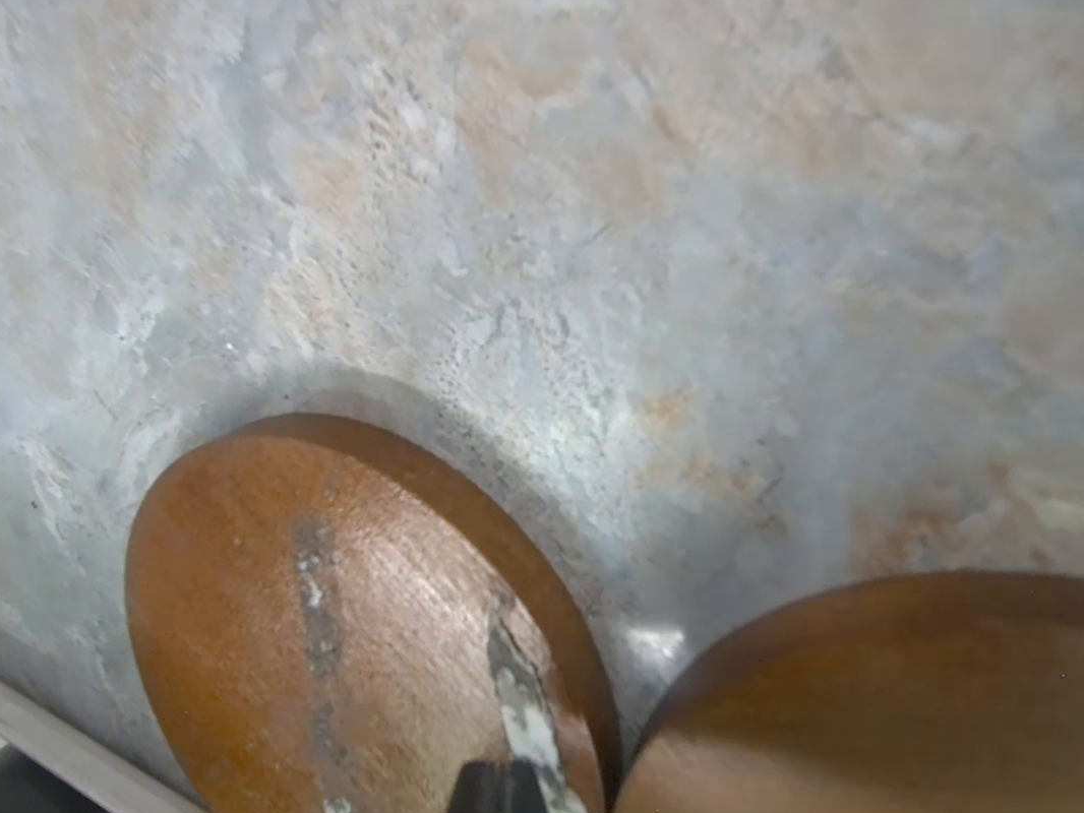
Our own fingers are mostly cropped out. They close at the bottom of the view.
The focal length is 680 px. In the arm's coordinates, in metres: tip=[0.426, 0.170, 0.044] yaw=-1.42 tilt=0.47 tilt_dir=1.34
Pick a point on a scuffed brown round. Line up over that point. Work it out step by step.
Scuffed brown round: pixel (332, 645)
Going straight down, the gripper lands at: (529, 723)
Error right in the picture: about -0.039 m
Error up in the picture: about 0.002 m
Picture right, in the arm's axes = (cos(yaw), sin(yaw)) = (cos(-1.42), sin(-1.42)) = (0.150, -0.989)
Picture up, in the arm's axes = (-sin(yaw), cos(yaw)) = (0.989, 0.150)
Move = error right * picture right + error up * picture up = -0.039 * (0.150, -0.989) + 0.002 * (0.989, 0.150) = (-0.004, 0.039) m
Target = tip + move = (0.426, 0.170) + (-0.004, 0.039) = (0.422, 0.209) m
Distance to move = sqrt((-0.004)^2 + 0.039^2) = 0.039 m
Lined up before moving (within 0.02 m)? 0.039 >= 0.02, so no
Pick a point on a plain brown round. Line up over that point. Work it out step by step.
Plain brown round: pixel (1051, 805)
Going straight down, the gripper lands at: (529, 723)
Error right in the picture: about 0.064 m
Error up in the picture: about 0.011 m, after correcting for the viewing angle (in raw pixels, the point is below the landing spot)
Picture right, in the arm's axes = (cos(yaw), sin(yaw)) = (cos(-1.42), sin(-1.42)) = (0.150, -0.989)
Picture up, in the arm's axes = (-sin(yaw), cos(yaw)) = (0.989, 0.150)
Move = error right * picture right + error up * picture up = 0.064 * (0.150, -0.989) + 0.011 * (0.989, 0.150) = (0.020, -0.062) m
Target = tip + move = (0.426, 0.170) + (0.020, -0.062) = (0.446, 0.108) m
Distance to move = sqrt(0.020^2 + (-0.062)^2) = 0.065 m
Lined up before moving (within 0.02 m)? 0.065 >= 0.02, so no
